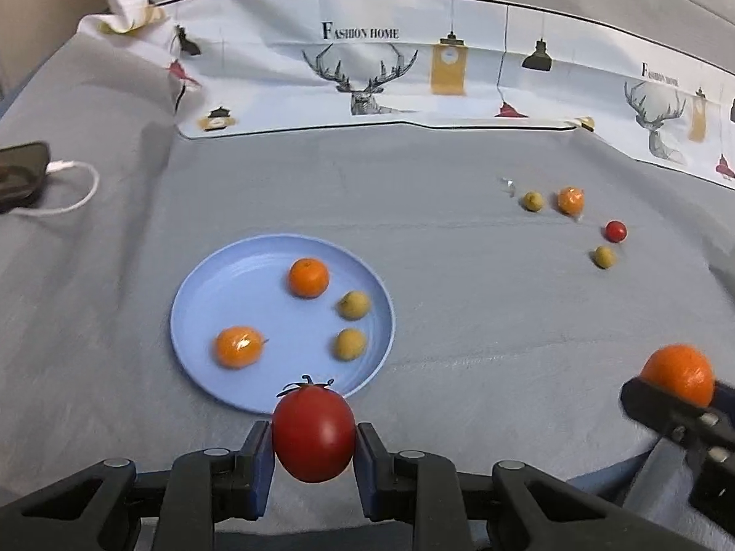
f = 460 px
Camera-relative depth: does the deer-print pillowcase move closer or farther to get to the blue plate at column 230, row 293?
closer
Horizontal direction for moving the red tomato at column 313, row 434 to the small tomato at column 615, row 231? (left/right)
right
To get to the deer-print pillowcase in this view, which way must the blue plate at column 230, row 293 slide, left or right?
right
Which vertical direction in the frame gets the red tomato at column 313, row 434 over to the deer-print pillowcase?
up
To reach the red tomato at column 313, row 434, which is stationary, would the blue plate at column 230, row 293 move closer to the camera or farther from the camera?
closer
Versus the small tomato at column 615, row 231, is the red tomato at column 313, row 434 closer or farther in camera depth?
closer
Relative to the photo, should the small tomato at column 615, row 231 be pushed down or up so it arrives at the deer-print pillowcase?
up
